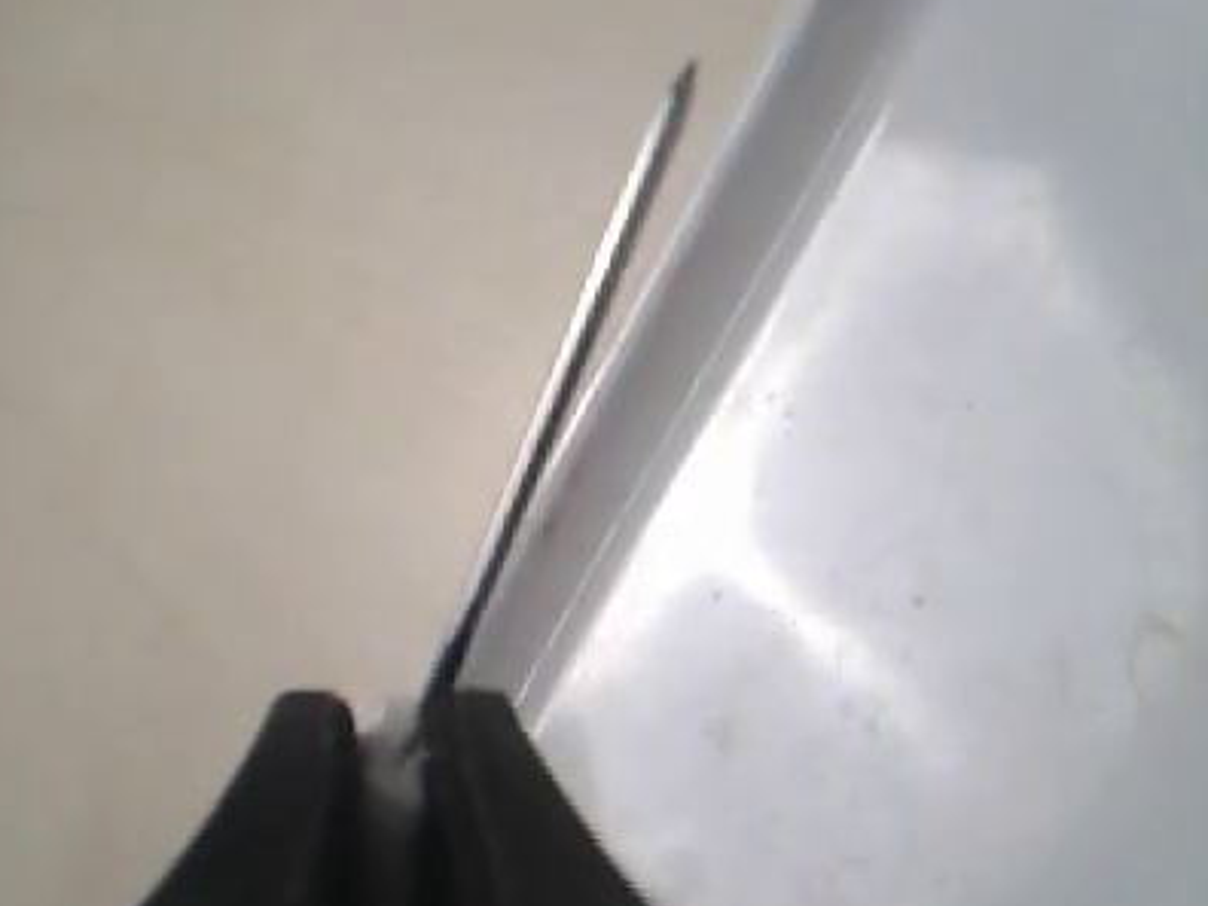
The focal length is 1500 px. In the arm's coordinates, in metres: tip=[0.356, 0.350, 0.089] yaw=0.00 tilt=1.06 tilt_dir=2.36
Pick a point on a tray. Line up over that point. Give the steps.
Tray: pixel (938, 639)
Spot straight below the gripper: (1044, 837)
Gap right in the image ≈ -0.012 m
Gap up in the image ≈ 0.025 m
Image right, in the arm's axes = (cos(yaw), sin(yaw)) = (cos(0.00), sin(0.00)) = (1.000, 0.000)
Image up, in the arm's axes = (-sin(yaw), cos(yaw)) = (0.000, 1.000)
Move = gap right × image right + gap up × image up = -0.012 × (1.000, 0.000) + 0.025 × (0.000, 1.000) = (-0.012, 0.025) m
Goal = tip + move = (0.356, 0.350) + (-0.012, 0.025) = (0.344, 0.375) m
Length of the move = √((-0.012)² + 0.025²) = 0.028 m
Lined up to begin with (within 0.02 m)? 0.028 ≥ 0.02, so no
